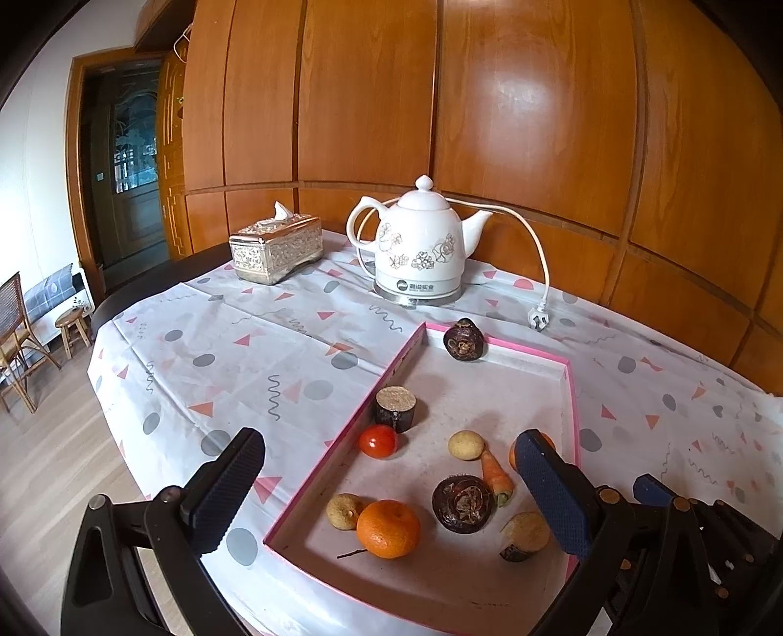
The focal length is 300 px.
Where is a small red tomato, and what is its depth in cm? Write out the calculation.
Position in the image: (379, 440)
Endpoints: (358, 441), (397, 441)
Apparent span = 397 - 358 = 39 px
True span ≈ 3.0 cm
Depth = focal length × true span / apparent span = 300 × 3.0 / 39 = 23.1 cm
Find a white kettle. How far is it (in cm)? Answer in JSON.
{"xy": [422, 243], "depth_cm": 41.3}
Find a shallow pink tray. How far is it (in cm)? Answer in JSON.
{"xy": [452, 586], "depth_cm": 14.3}
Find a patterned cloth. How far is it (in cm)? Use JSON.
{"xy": [218, 354], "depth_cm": 34.2}
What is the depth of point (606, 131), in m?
0.308
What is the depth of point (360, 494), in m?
0.202
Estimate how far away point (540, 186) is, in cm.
42.7
